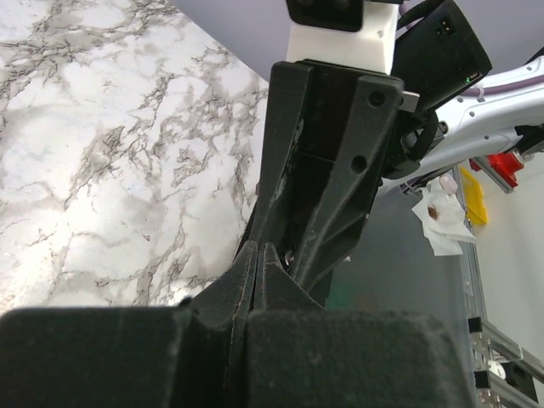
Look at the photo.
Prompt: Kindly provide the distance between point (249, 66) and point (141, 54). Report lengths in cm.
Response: Roughly 24.5 centimetres in a straight line.

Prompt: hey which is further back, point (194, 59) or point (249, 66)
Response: It would be point (249, 66).

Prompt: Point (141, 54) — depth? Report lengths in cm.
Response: It's roughly 49.7 centimetres from the lens.

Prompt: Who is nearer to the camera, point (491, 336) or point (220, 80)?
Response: Closer: point (220, 80)

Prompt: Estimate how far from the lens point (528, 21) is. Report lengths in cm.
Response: That's 54.5 centimetres.

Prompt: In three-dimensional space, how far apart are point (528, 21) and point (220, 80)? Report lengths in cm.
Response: Straight line: 52.0 centimetres.

